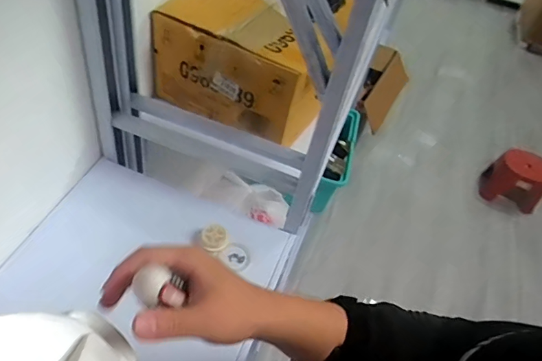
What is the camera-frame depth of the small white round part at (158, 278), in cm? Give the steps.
Edge pixels: (137, 299), (180, 277)
Physical span parallel to the image plane: about 3.9 cm
Span in the image = sqrt((180 - 137)^2 + (299 - 277)^2) = 48 px
Focal length: about 450 px
Depth = focal length * physical span / span in the image = 450 * 3.9 / 48 = 36.6 cm
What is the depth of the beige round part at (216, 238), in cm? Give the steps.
Edge pixels: (199, 238), (228, 238)
Physical span parallel to the image plane: about 5.0 cm
Span in the image = 228 - 199 = 29 px
Depth = focal length * physical span / span in the image = 450 * 5.0 / 29 = 77.6 cm
